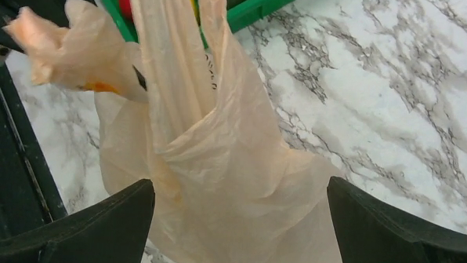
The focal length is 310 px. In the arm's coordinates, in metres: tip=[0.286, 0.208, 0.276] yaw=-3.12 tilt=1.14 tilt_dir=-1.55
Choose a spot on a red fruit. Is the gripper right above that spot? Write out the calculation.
Red fruit: pixel (124, 2)
Where the gripper would land: (247, 213)
Offset right in the picture ≈ -0.166 m
Offset up in the picture ≈ 0.279 m
Picture right, in the arm's axes = (cos(yaw), sin(yaw)) = (cos(-3.12), sin(-3.12)) = (-1.000, -0.022)
Picture up, in the arm's axes = (-sin(yaw), cos(yaw)) = (0.022, -1.000)
Move = offset right × picture right + offset up × picture up = -0.166 × (-1.000, -0.022) + 0.279 × (0.022, -1.000) = (0.172, -0.275) m
Goal = tip + move = (0.286, 0.208) + (0.172, -0.275) = (0.458, -0.067) m
Distance to move = √(0.172² + (-0.275)²) = 0.324 m
Lined up (within 0.02 m)? 0.324 ≥ 0.02, so no
